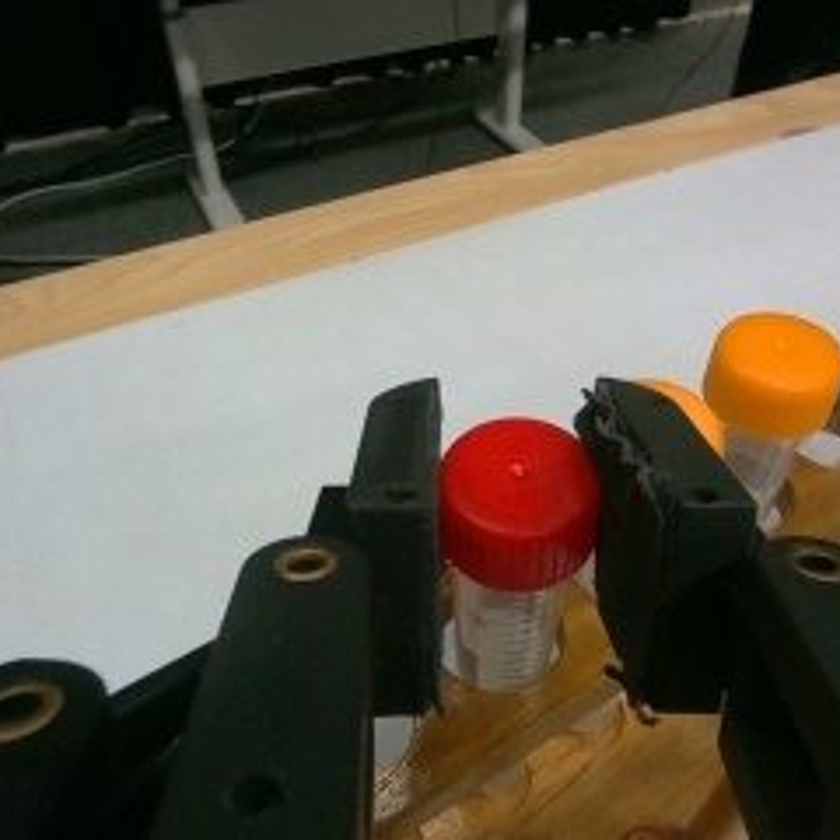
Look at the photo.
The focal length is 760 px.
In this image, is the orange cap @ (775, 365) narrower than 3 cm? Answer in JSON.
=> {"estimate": true}
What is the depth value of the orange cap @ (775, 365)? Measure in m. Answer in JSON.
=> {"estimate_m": 0.121}
